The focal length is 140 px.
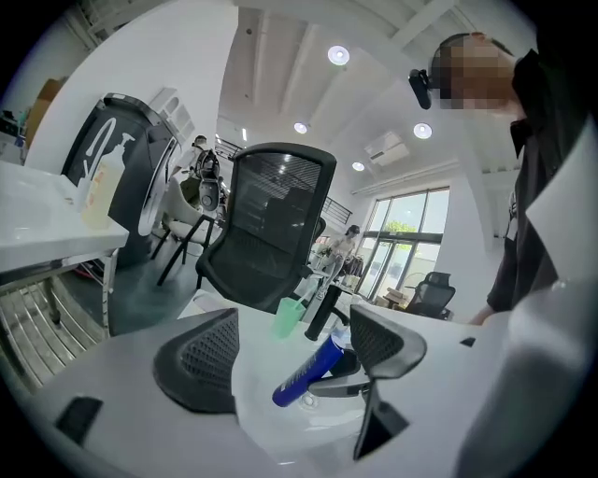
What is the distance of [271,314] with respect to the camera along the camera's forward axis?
1.293ft

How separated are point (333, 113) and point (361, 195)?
3868 millimetres

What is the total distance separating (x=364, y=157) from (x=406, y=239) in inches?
140.29

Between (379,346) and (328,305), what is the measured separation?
349 millimetres

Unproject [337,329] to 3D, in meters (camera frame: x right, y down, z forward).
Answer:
(0.138, 0.290, 0.401)

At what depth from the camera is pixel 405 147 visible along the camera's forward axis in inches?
132.29

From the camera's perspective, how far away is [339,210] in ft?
21.33

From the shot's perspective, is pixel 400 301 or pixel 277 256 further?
pixel 400 301

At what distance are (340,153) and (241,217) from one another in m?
6.44

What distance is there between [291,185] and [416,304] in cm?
184.0

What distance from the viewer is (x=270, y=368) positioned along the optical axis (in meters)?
0.22

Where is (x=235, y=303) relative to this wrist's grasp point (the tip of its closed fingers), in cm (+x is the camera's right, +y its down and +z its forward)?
(-17.4, 12.7, 25.0)

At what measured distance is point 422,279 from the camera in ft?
9.52

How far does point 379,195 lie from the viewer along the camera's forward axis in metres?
5.55

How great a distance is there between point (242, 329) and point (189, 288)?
101.4cm

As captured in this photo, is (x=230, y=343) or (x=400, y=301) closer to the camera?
(x=230, y=343)

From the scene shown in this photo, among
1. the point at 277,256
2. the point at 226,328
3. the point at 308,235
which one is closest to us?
the point at 226,328

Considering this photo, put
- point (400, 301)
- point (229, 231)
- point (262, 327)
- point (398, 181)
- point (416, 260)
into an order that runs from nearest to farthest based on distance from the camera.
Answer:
1. point (262, 327)
2. point (229, 231)
3. point (400, 301)
4. point (416, 260)
5. point (398, 181)

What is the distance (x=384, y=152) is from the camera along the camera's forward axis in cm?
386.4

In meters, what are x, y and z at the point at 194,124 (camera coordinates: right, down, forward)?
(-1.845, -2.125, 1.829)

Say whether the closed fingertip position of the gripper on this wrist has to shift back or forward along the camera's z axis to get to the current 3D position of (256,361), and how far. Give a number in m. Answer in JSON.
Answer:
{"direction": "forward", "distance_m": 0.108}

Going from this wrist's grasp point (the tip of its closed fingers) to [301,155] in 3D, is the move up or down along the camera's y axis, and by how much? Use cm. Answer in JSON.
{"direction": "up", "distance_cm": 29.7}

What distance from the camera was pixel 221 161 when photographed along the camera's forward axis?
5115 mm

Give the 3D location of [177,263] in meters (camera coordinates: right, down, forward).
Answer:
(-1.189, 0.246, 1.184)

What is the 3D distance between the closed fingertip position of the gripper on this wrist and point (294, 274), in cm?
34.6

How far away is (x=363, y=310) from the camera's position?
75 mm

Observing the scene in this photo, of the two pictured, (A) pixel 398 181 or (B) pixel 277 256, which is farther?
(A) pixel 398 181
